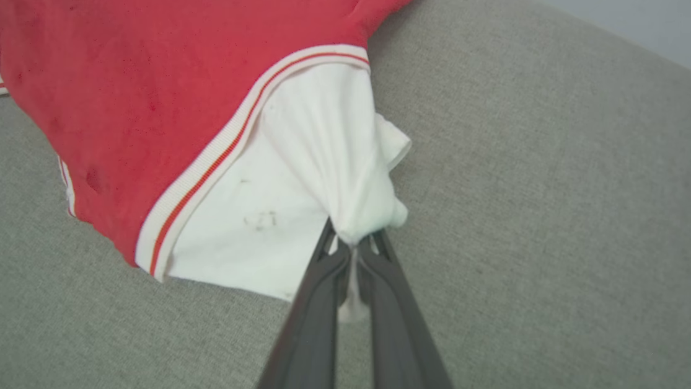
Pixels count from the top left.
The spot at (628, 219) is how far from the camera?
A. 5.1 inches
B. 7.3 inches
B
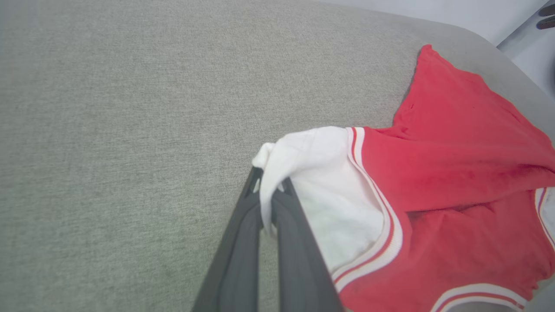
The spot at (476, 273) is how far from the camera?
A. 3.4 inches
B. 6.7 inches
B
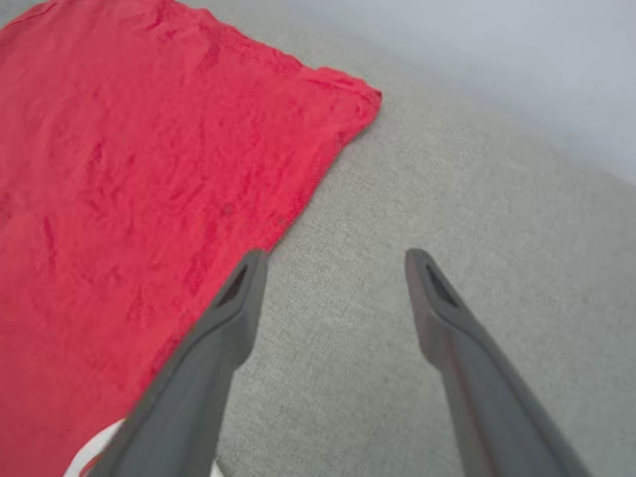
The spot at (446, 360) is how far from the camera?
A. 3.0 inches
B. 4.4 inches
A
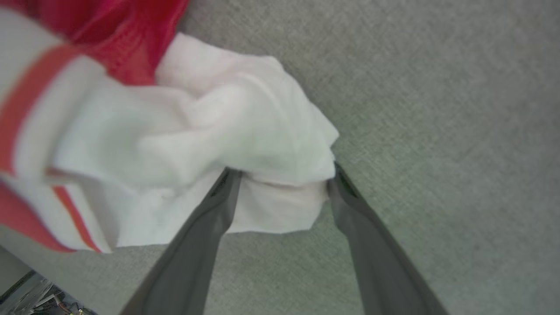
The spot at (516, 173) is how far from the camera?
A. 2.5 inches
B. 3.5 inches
B
